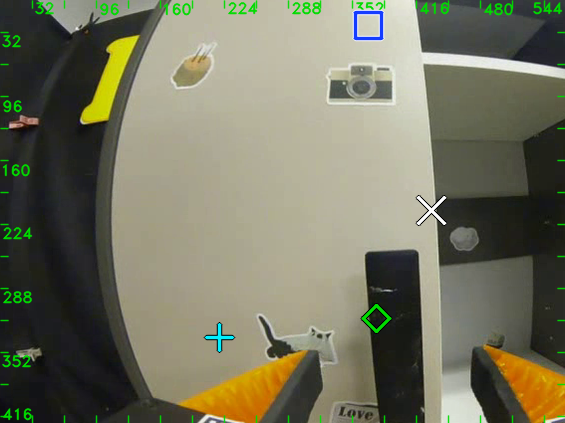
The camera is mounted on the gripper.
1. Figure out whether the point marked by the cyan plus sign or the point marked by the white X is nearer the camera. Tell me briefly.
The point marked by the white X, it seems.
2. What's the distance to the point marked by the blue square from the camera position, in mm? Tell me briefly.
217 mm, roughly.
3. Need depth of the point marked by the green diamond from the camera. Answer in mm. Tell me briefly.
163 mm, roughly.
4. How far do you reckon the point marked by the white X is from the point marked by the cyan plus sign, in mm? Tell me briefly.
It comes to 186 mm.
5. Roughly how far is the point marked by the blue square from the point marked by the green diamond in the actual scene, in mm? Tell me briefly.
Around 251 mm, point to point.
